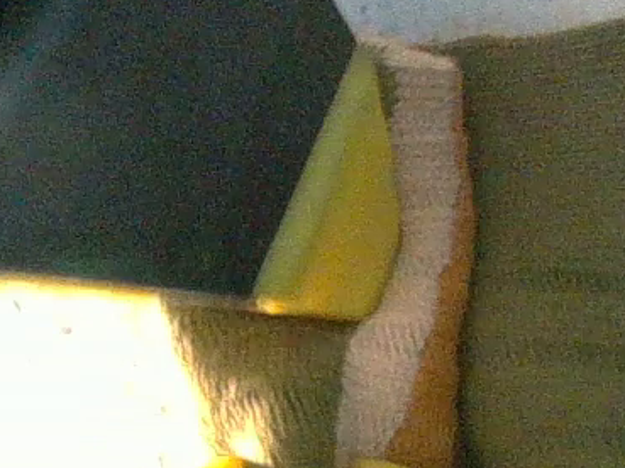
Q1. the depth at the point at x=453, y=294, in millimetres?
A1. 99 millimetres.

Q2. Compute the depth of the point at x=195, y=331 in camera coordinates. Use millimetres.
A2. 94 millimetres.

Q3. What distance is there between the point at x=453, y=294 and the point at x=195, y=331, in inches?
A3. 1.5 inches.

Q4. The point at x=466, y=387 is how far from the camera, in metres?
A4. 0.103 metres.

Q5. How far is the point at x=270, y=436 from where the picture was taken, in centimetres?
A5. 8.4 centimetres.

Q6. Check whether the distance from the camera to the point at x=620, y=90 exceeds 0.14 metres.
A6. No.

